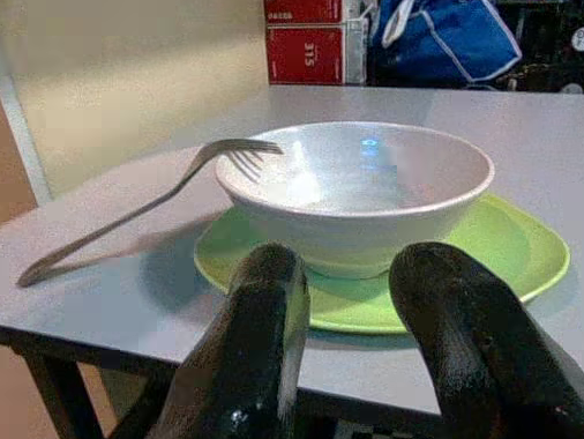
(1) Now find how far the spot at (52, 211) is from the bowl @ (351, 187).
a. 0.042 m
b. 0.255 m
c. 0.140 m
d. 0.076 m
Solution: b
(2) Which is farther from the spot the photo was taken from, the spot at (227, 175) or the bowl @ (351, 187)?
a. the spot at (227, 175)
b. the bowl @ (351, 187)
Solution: b
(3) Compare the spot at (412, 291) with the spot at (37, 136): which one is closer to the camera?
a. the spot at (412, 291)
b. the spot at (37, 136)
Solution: a
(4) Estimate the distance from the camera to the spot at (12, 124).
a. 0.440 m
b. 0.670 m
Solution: a
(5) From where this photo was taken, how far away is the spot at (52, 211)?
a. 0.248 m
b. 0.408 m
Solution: b
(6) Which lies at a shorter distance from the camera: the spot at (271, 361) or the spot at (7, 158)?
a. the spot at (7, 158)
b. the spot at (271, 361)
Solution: b
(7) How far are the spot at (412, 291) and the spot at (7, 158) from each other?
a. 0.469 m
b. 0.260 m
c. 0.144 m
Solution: a
